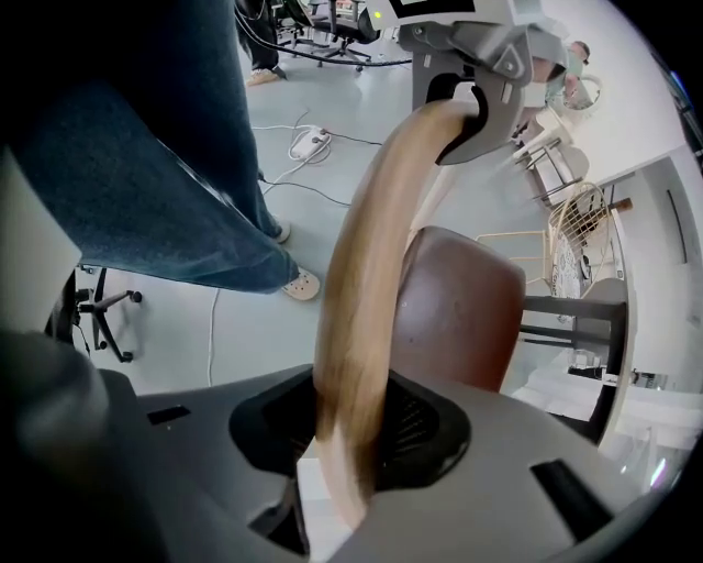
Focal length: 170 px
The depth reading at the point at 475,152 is 92 mm.
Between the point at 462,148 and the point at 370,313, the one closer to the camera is the point at 370,313.
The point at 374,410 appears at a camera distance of 72 mm.
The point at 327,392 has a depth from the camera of 71 mm.
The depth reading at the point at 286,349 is 633 mm.
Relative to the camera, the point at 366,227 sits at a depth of 74 mm.
